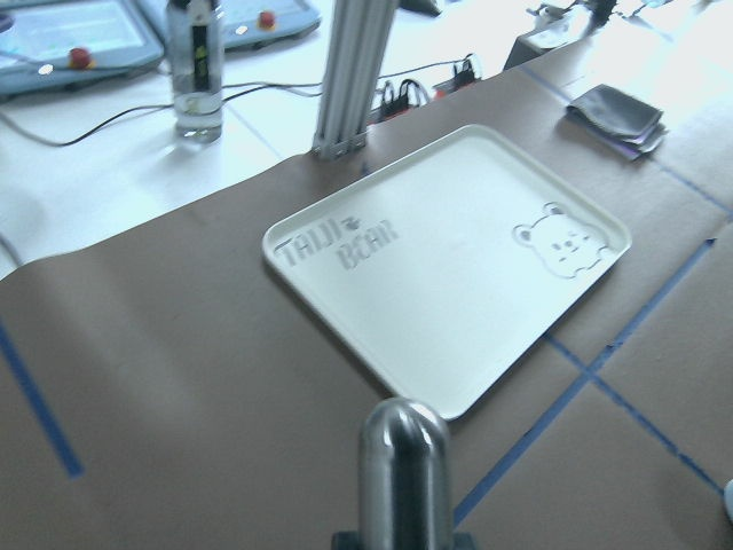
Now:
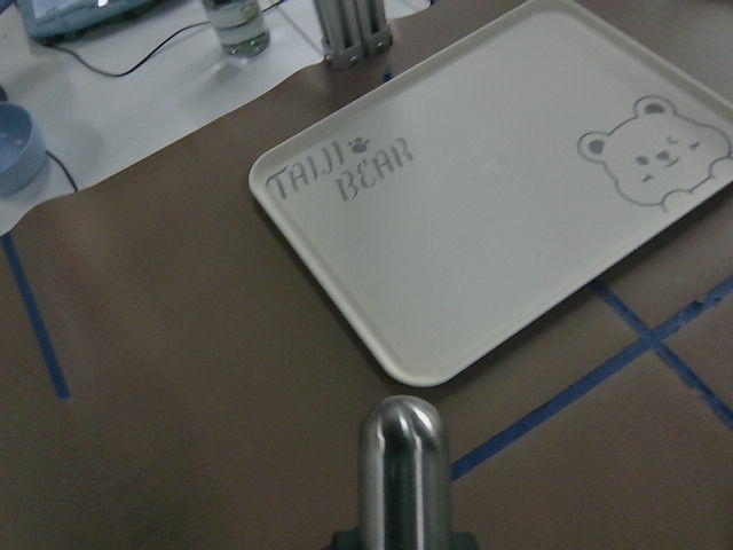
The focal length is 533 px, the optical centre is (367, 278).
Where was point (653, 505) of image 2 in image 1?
[619, 488]
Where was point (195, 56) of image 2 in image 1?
[145, 135]
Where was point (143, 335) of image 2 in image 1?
[178, 386]
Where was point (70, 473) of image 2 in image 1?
[121, 528]
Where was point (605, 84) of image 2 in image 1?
[520, 192]
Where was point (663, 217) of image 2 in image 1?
[578, 286]
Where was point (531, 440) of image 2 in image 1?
[530, 450]
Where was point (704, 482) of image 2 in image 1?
[645, 468]
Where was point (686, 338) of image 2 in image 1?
[609, 371]
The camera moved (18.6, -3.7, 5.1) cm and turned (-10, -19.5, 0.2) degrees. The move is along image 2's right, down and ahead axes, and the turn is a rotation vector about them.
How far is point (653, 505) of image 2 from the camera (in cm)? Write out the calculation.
Same point in image 1: (619, 488)
Lens distortion: small
Corrected for the turn = (619, 488) rotated by (10, 19.5, -0.2) degrees = (870, 424)
Disparity in x = 870 - 653 = 217 px
Pixels from centre = 870 - 367 = 503 px
Depth = (focal length * move right - pixels from centre * move ahead) / disparity = (533 * 18.6 - 503 * 5.1) / 217 = (9913.8 - 2565.3) / 217 = 7348.5 / 217 = 33.9 cm
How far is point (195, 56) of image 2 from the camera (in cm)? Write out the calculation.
Same point in image 1: (145, 135)
Lens distortion: small
Corrected for the turn = (145, 135) rotated by (10, 19.5, -0.2) degrees = (331, 45)
Disparity in x = 331 - 195 = 136 px
Pixels from centre = 331 - 367 = -36 px
Depth = (focal length * move right - pixels from centre * move ahead) / disparity = (533 * 18.6 - (-36) * 5.1) / 136 = (9913.8 - (-183.6)) / 136 = 10097.4 / 136 = 74.2 cm
